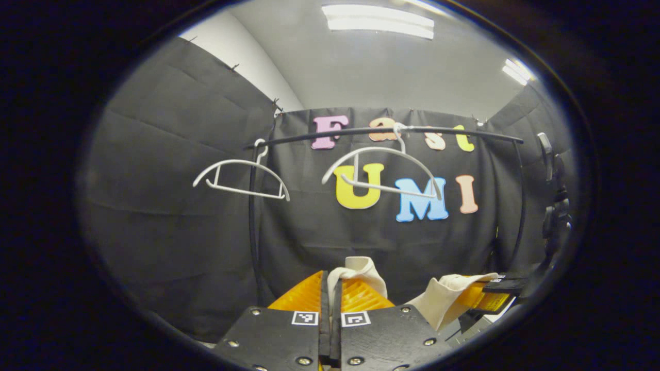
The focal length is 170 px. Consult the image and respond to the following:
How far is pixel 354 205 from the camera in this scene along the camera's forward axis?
1.049 m

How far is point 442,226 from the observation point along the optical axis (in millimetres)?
907

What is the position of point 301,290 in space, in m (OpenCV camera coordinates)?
(-0.021, 0.086, 0.099)

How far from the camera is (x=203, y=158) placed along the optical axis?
718mm

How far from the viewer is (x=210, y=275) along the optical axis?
2.001 ft

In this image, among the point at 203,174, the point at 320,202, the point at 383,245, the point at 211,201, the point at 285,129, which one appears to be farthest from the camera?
the point at 285,129

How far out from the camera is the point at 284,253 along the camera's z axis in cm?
97.7

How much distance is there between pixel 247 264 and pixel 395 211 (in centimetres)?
107.0

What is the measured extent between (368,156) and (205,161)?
1098mm

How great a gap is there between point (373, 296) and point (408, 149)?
1288mm

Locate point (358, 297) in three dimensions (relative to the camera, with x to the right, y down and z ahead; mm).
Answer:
(20, 86, 90)

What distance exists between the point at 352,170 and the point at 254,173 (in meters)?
0.730

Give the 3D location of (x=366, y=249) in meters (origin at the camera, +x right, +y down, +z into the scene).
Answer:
(0.226, 0.425, 0.937)

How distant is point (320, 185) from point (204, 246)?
2.865ft

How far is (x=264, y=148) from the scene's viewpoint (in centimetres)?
59.6

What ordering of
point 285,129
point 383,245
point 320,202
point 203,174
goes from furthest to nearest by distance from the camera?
point 285,129 > point 320,202 > point 383,245 > point 203,174

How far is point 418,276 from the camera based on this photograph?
2.685 ft

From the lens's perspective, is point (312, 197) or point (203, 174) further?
point (312, 197)

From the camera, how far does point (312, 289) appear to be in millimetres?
102

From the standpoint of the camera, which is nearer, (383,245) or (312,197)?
(383,245)

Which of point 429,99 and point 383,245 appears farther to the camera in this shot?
point 429,99

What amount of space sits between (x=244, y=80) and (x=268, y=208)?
126.9cm

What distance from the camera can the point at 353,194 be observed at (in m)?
1.075
